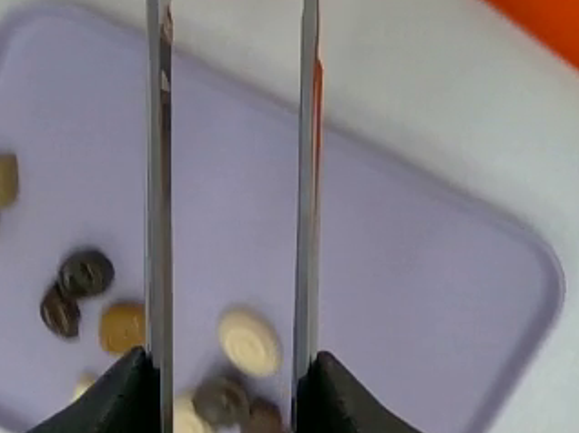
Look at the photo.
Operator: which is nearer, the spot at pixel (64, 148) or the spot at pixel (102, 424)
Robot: the spot at pixel (102, 424)
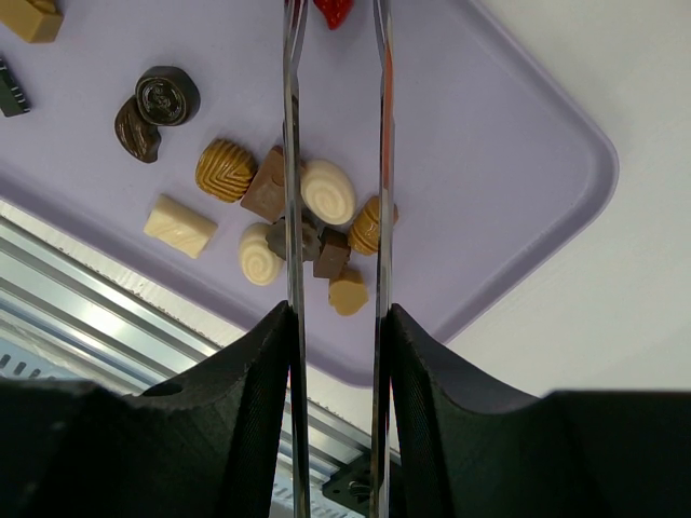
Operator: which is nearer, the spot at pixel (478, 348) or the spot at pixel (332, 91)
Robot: the spot at pixel (332, 91)
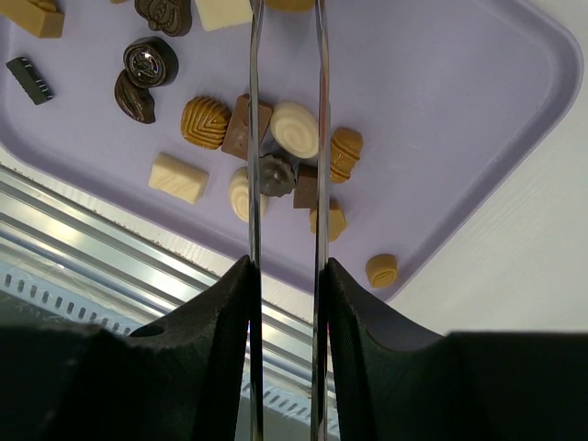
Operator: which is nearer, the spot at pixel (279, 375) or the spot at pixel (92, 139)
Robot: the spot at pixel (92, 139)
